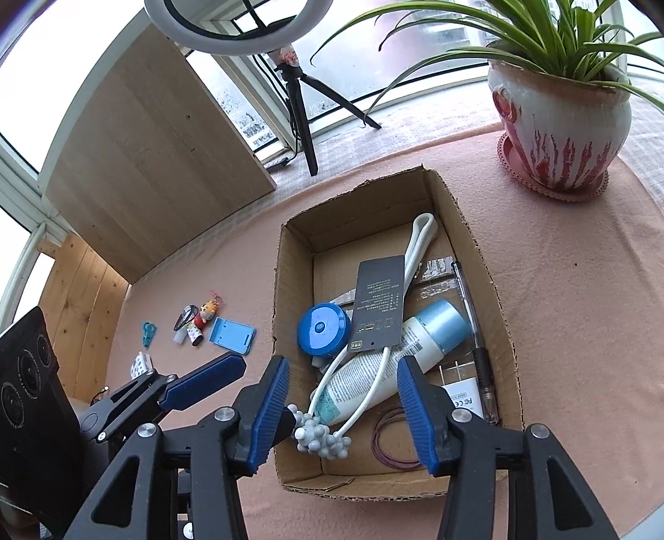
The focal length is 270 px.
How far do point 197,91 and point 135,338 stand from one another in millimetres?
515

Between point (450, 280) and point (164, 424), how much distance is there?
0.45 m

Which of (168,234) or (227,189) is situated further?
(168,234)

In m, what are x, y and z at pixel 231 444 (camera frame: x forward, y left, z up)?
(0.064, 0.030, -0.050)

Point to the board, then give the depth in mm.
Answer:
(154, 160), 409 mm

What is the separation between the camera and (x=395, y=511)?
153 millimetres

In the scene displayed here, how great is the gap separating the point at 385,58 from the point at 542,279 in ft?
1.58

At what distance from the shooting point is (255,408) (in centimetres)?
7.8

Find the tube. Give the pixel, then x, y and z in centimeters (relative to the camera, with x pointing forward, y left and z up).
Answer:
[351, 384], at (19.8, -1.5, -8.8)

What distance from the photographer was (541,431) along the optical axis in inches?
2.15

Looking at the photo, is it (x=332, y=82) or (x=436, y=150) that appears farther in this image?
(x=332, y=82)

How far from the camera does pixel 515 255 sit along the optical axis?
21.8cm

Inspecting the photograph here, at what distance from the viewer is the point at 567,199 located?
20.3cm

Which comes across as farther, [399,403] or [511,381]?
[399,403]

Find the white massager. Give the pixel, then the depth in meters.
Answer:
(423, 238), 0.246 meters

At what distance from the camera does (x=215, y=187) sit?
463mm

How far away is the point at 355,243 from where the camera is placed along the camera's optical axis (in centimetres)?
30.9

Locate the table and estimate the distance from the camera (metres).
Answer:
(562, 320), 0.168 metres

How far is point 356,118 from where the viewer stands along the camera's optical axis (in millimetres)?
488

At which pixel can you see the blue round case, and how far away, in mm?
(321, 330), 233 mm

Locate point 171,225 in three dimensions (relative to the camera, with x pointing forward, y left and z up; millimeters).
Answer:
(518, 349, 102)

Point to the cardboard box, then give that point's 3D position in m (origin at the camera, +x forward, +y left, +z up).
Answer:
(296, 249), at (0.296, 0.039, 0.022)

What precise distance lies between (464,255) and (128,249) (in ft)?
2.36
